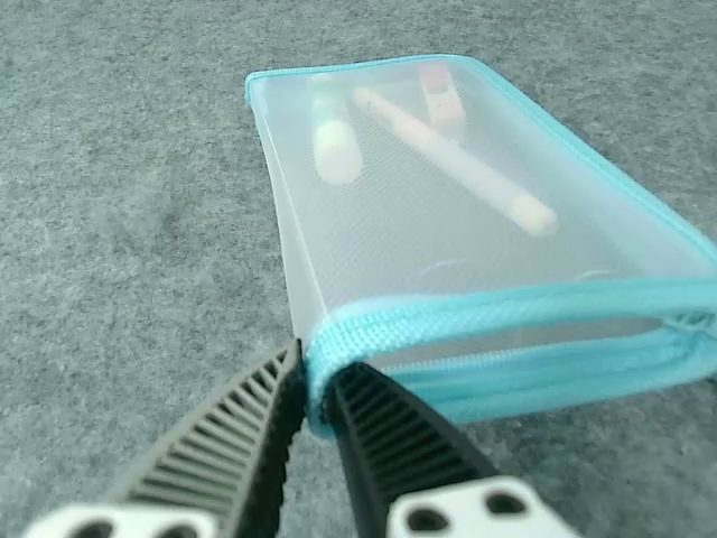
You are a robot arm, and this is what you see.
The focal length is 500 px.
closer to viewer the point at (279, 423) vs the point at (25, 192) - the point at (279, 423)
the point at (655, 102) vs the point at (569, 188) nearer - the point at (569, 188)
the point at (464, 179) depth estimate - 21 centimeters
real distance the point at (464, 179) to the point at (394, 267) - 6 centimeters
